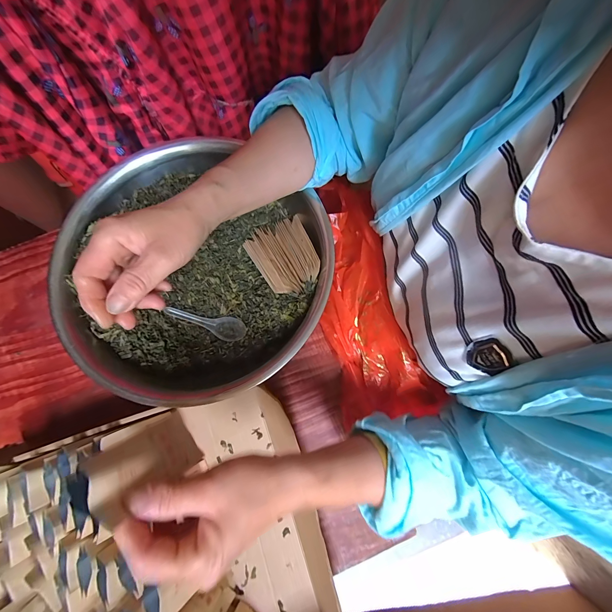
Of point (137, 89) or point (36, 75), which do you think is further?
point (137, 89)

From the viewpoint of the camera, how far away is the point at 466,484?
247 millimetres

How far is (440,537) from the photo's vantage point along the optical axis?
0.69 meters

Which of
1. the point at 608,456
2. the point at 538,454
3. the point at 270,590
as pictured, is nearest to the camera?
the point at 608,456

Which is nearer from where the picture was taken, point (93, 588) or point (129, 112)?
point (93, 588)

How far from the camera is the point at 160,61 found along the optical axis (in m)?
0.33

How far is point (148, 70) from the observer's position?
0.33 meters

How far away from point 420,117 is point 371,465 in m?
0.30

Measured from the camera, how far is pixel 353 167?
350 mm

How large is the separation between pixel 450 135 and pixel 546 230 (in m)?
0.10

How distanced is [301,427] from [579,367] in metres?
0.31

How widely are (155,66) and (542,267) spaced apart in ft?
1.42

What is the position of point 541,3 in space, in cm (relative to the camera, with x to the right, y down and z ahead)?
(12.6, -16.1, 15.2)

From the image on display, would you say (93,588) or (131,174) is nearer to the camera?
(93,588)

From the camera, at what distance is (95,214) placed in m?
0.38

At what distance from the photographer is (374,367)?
37.2cm

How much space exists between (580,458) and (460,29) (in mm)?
274

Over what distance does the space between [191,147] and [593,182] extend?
41.7cm

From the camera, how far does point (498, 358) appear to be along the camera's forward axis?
204 millimetres

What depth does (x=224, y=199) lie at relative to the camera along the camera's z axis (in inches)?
10.71

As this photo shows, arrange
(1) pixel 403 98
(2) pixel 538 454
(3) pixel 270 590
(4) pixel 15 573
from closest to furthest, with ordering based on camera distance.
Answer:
1. (2) pixel 538 454
2. (1) pixel 403 98
3. (4) pixel 15 573
4. (3) pixel 270 590

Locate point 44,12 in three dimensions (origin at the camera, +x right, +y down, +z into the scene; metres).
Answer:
(-0.265, -0.297, 0.290)

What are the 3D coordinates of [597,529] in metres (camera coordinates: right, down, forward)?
(0.193, 0.148, 0.189)
